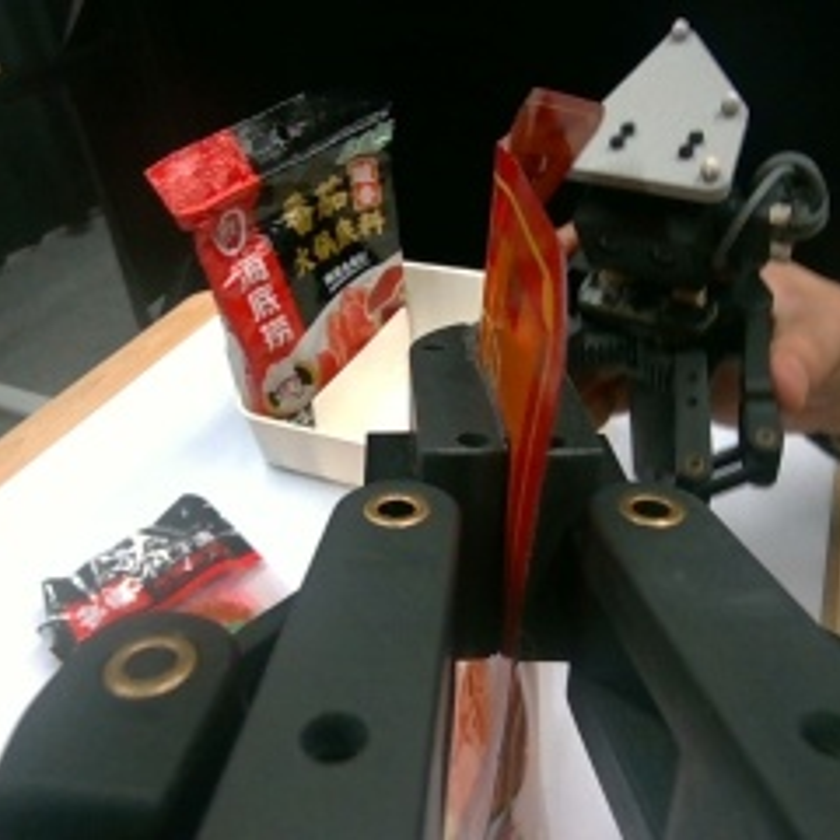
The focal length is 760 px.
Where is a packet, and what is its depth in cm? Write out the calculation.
Location: (274, 190)
Edges: (256, 116), (355, 352)
Size in pixels = sqrt((355 - 256)^2 + (352 - 116)^2) = 256 px
True size ≈ 15.4 cm
Depth = focal length * true size / size in pixels = 760 * 15.4 / 256 = 45.7 cm
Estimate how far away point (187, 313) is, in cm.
72.4
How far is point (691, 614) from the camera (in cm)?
6.2
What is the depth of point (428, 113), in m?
0.997
